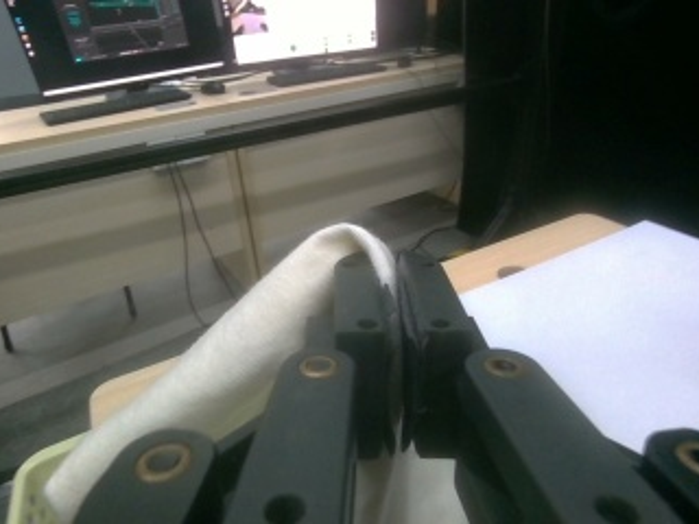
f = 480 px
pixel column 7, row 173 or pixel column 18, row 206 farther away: pixel column 18, row 206
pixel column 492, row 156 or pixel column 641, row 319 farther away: pixel column 492, row 156
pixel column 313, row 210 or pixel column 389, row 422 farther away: pixel column 313, row 210
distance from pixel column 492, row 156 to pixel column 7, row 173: 138.9 cm
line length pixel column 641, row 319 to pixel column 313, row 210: 128.8 cm
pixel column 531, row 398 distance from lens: 6.4 cm
